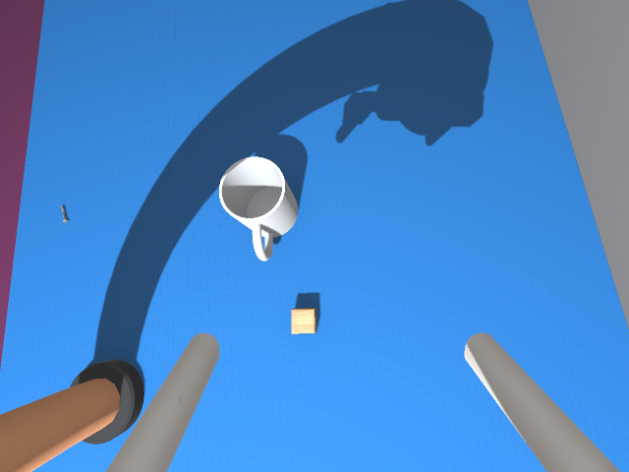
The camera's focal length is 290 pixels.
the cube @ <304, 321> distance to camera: 33.6 cm
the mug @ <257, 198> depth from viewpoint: 39.7 cm
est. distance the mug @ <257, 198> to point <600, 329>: 43.5 cm
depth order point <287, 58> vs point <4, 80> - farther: point <4, 80>
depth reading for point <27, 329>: 39.7 cm
